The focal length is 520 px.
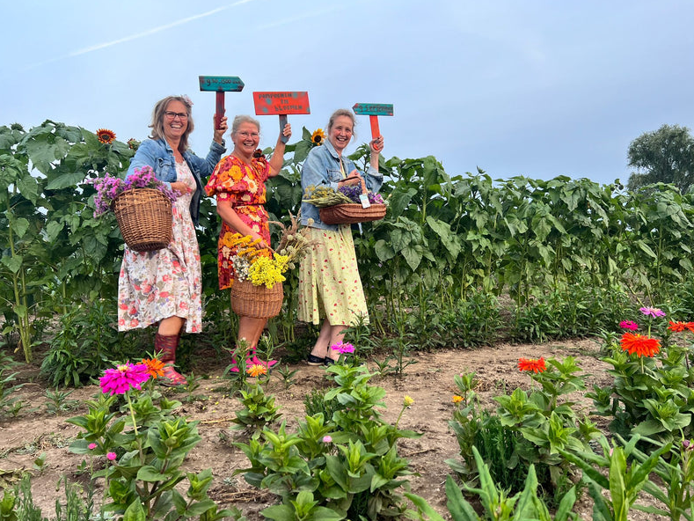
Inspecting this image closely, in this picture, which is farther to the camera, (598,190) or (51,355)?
(598,190)

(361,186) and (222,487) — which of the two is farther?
(361,186)

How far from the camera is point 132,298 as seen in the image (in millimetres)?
3383

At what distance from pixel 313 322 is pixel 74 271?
5.97 ft

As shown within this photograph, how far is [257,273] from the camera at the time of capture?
3.20 m

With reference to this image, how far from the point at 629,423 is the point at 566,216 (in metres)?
3.43

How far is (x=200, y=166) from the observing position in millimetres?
3593

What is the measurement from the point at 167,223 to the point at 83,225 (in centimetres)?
85

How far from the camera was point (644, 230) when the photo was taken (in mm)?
6221

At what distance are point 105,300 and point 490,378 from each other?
2.85 meters

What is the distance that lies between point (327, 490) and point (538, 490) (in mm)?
855

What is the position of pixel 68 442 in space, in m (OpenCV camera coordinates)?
(-1.36, 0.89, 2.57)

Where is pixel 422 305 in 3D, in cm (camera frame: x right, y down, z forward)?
(64, 38, 442)

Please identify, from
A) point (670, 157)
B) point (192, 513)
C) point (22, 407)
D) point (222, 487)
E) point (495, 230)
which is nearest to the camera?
point (192, 513)

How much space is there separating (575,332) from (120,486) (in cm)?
429

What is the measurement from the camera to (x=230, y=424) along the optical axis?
2.70 metres

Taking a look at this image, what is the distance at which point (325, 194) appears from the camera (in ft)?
11.4

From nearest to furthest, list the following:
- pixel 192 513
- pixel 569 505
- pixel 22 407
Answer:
1. pixel 569 505
2. pixel 192 513
3. pixel 22 407

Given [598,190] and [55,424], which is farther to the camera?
[598,190]

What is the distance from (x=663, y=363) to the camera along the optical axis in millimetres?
2398

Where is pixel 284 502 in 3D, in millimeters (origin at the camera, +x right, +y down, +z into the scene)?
(-189, 729, 1587)

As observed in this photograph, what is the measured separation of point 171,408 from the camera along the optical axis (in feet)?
7.12

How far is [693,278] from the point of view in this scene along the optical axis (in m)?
5.89
